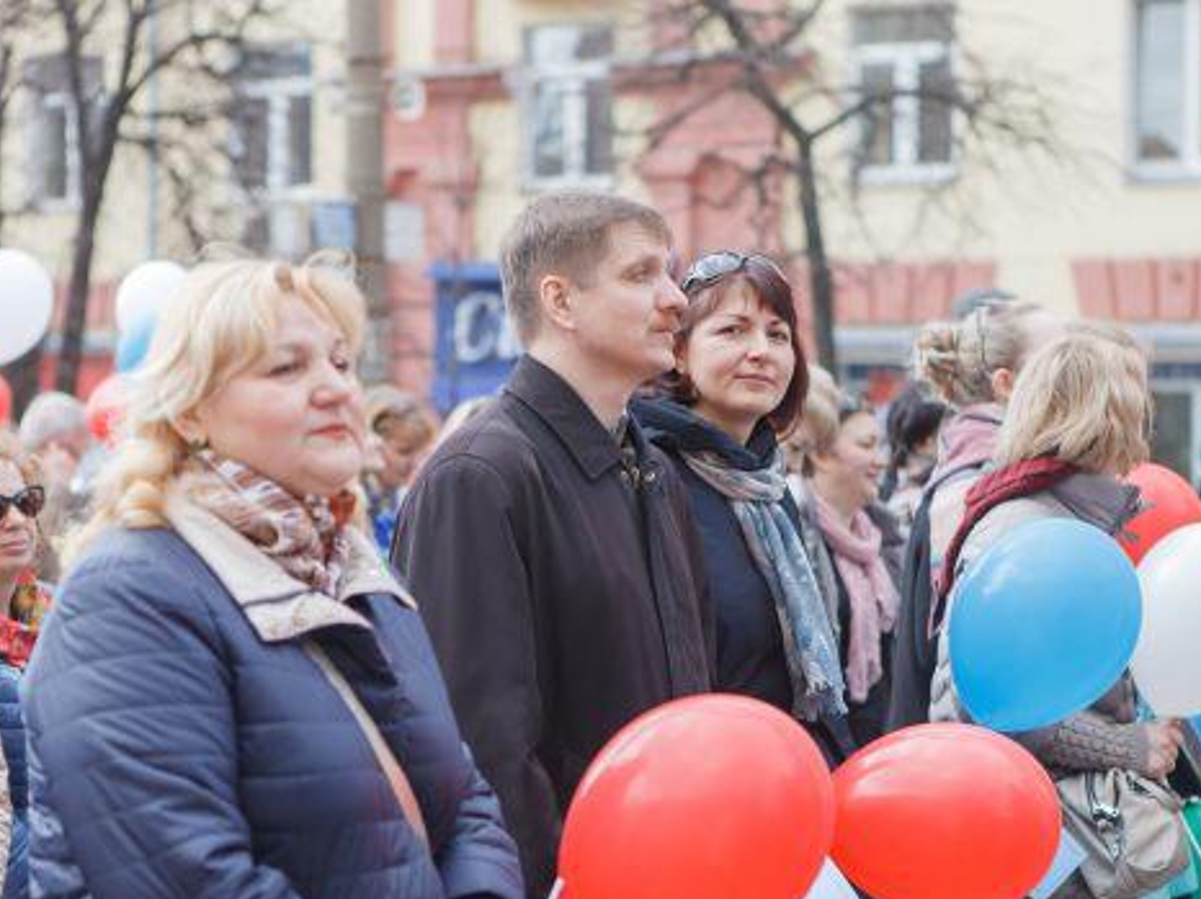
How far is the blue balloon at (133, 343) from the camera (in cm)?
956.2
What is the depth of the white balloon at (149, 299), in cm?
1031.2
